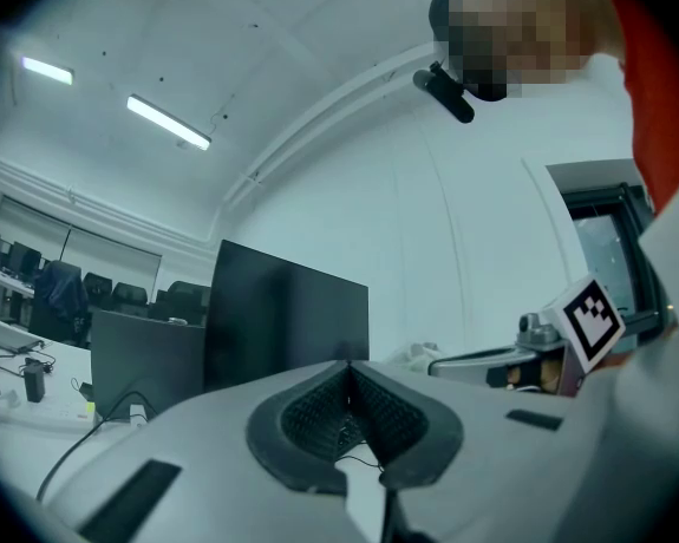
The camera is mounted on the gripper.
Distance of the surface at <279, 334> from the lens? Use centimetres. 44.2
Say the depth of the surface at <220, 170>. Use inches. 95.3
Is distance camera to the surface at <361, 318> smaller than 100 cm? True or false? True
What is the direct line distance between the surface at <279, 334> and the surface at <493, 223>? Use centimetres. 104.1
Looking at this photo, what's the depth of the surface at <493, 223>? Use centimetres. 70.5
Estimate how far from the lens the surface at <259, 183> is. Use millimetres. 2280
